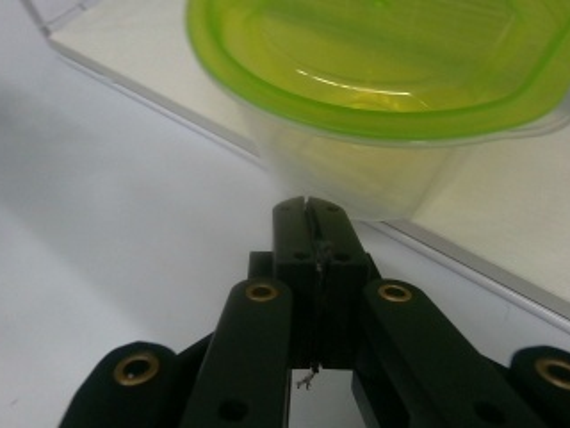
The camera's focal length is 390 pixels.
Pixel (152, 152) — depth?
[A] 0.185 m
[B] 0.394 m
[A] 0.185 m
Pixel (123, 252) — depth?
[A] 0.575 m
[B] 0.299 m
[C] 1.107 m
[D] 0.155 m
[D] 0.155 m
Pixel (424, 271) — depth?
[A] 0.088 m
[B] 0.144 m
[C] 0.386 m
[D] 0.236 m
[B] 0.144 m
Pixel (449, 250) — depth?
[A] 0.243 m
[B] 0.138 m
[B] 0.138 m
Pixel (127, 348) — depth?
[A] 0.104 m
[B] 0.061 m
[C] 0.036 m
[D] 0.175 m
[B] 0.061 m
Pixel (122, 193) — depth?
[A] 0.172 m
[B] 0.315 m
[A] 0.172 m
